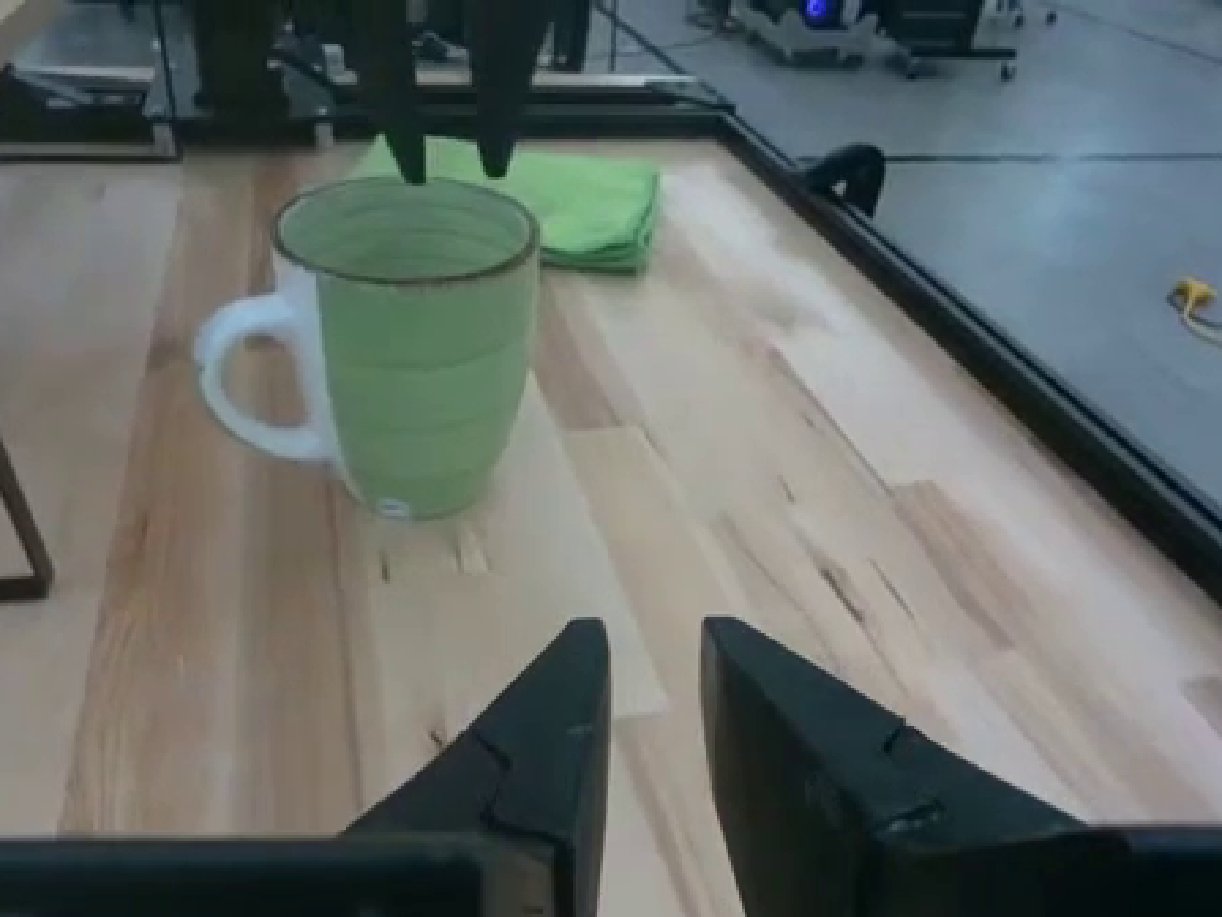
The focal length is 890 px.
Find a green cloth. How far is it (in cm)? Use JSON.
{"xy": [593, 195], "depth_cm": 56.7}
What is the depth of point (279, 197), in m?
0.56
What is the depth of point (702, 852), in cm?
24.4
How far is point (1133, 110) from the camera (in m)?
4.01
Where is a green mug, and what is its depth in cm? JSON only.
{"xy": [396, 309], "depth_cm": 26.7}
